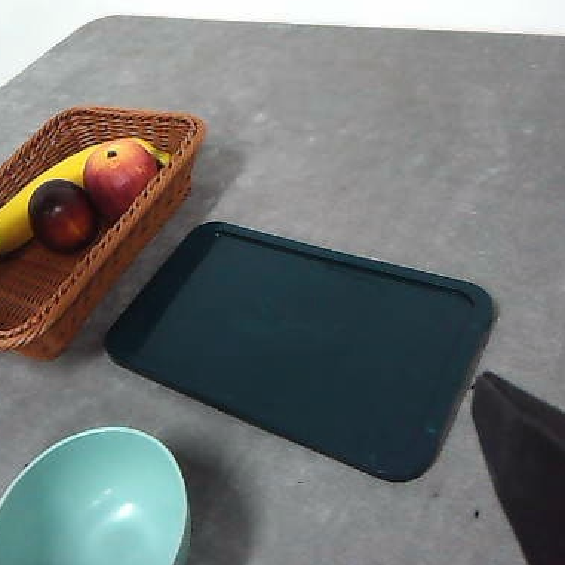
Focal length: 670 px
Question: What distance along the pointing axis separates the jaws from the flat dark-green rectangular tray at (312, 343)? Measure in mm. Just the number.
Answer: 323

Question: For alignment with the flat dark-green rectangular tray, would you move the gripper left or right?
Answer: right

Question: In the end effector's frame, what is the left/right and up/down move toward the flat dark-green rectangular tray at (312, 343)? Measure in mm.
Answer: right by 62, then down by 179

